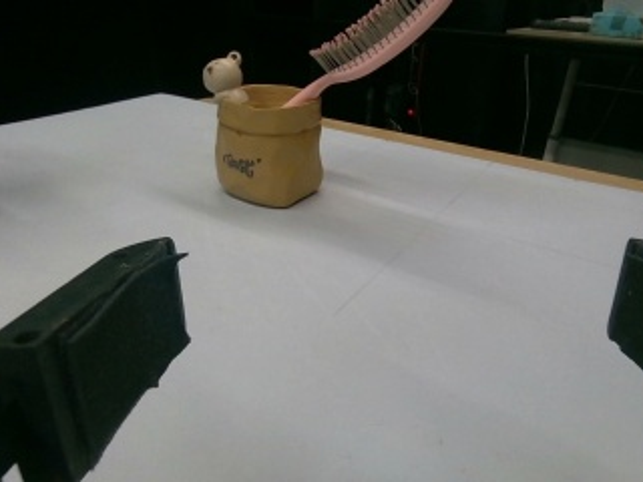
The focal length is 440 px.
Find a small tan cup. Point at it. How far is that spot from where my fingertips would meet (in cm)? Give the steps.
Where the fingertips would meet: at (393, 266), depth ≈ 11.2 cm
Small tan cup: at (270, 135), depth ≈ 30.4 cm
Forward = object depth - fingertip depth = 30.4 - 11.2 = 19.2 cm
Right of the fingertips ≈ -7.1 cm
Down from the fingertips ≈ -8.0 cm
Straight-line distance = sqrt(forward^2 + right^2 + down^2) = sqrt(19.2^2 + (-7.1)^2 + (-8.0)^2) = 22.0 cm
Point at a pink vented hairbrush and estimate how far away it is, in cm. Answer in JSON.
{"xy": [376, 39], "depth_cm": 28.3}
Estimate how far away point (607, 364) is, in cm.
20.1
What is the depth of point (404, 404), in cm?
17.9
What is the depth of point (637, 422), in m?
0.17
